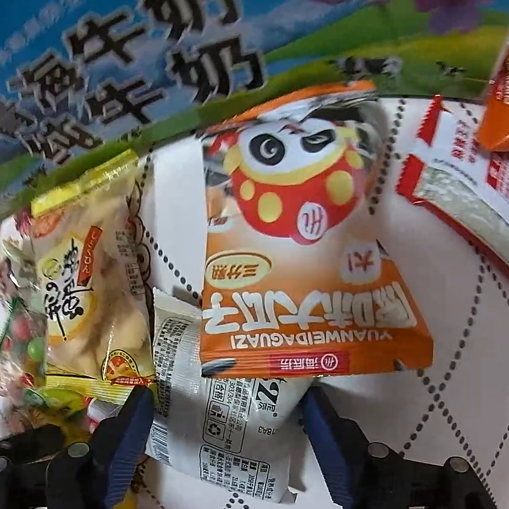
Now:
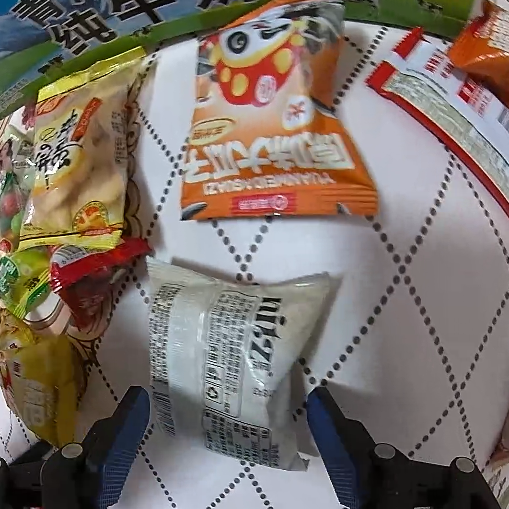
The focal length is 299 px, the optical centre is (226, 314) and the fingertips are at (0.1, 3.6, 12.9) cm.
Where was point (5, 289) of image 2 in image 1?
[34, 411]
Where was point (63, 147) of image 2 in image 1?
[71, 292]
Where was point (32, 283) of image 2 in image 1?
[63, 410]
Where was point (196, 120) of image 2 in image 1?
[213, 251]
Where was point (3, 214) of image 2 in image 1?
[17, 342]
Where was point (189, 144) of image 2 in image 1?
[209, 286]
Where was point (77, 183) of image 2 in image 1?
[95, 324]
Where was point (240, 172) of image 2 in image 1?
[280, 326]
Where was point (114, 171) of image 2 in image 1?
[132, 306]
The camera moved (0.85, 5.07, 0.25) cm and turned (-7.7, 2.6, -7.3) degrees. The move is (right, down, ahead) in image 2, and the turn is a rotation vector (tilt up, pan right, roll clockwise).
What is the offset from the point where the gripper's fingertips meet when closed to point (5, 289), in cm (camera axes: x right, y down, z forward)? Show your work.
Match in image 1: (34, 411)
Lens distortion: too large to triangulate
Depth by eye ≈ 17.7 cm
Right of the camera ≈ -16.5 cm
Down from the camera ≈ -1.9 cm
Offset = (right, down, depth) - fingertips = (-16.5, -1.9, 17.7) - (0.1, 3.6, 12.9) = (-16.6, -5.5, 4.8) cm
Is that point where the fingertips would close? no
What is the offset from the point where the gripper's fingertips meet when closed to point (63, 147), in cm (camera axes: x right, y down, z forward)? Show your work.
Match in image 1: (71, 292)
Lens distortion: too large to triangulate
Depth by eye ≈ 12.7 cm
Right of the camera ≈ -9.0 cm
Down from the camera ≈ -9.2 cm
Offset = (right, down, depth) - fingertips = (-9.0, -9.2, 12.7) - (0.1, 3.6, 12.9) = (-9.1, -12.8, -0.2) cm
Is that point where the fingertips would close? no
